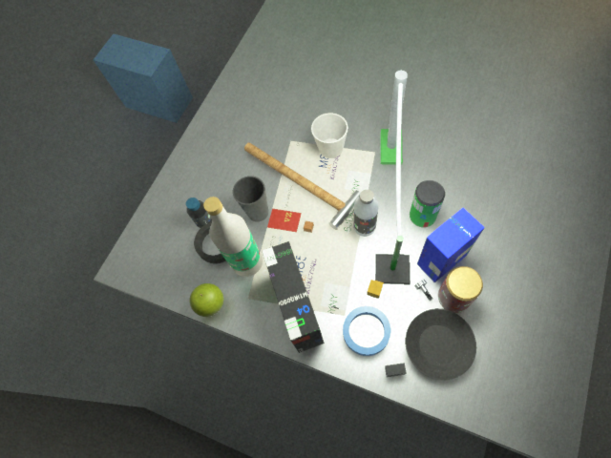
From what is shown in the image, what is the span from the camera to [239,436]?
154.8 centimetres

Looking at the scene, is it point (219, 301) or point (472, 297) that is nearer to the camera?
point (472, 297)

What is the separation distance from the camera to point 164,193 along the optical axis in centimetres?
119.7

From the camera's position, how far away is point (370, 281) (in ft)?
3.328

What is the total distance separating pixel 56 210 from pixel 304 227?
4.574 ft

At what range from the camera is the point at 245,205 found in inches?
40.73

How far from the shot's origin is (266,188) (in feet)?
3.854

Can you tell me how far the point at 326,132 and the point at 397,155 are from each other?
0.948ft

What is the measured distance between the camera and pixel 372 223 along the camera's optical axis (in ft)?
3.401

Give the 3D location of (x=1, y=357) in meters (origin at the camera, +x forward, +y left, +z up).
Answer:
(1.745, 1.138, -0.481)

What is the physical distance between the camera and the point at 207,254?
108.7 cm

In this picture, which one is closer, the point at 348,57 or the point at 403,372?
the point at 403,372

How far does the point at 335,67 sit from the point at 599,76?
73.7 centimetres

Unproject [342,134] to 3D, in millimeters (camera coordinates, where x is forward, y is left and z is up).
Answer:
(1173, -96, 247)

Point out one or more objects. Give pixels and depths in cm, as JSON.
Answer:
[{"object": "cup", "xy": [329, 133], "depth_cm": 119.8}, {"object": "block", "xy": [374, 288], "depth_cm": 100.6}, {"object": "hammer", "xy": [308, 186], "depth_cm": 113.7}]

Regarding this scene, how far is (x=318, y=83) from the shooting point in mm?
1303

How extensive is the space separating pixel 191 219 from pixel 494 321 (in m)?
0.761

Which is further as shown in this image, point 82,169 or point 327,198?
point 82,169
